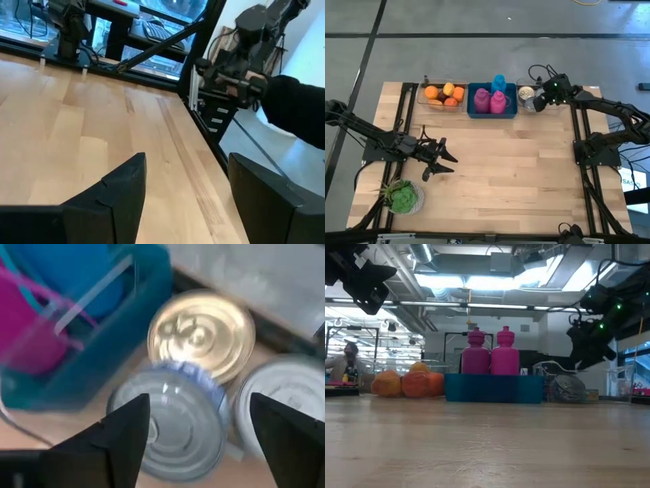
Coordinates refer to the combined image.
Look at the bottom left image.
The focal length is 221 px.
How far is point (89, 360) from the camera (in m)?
0.18
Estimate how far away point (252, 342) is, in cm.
17.2
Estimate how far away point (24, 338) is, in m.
0.19
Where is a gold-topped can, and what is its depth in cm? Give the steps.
Position in the image: (202, 333)
Edge pixels: (153, 317), (252, 350)
Size in pixels = √((252 − 153)² + (350 − 317)²) = 104 px
Real size ≈ 8.6 cm
Depth = focal length × real size / size in pixels = 221 × 8.6 / 104 = 18.3 cm
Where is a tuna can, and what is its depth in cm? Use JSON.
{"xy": [172, 427], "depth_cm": 12.1}
